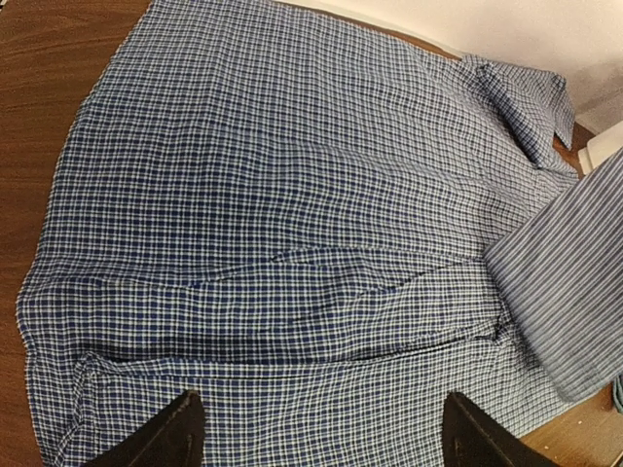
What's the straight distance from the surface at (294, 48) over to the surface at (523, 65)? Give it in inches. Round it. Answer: 15 inches
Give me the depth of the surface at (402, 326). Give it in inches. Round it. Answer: 10 inches
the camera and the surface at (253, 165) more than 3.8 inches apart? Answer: yes
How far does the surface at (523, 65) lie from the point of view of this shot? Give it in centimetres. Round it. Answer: 39 centimetres
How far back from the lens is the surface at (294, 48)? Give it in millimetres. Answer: 263 millimetres
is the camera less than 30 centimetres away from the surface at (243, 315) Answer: yes
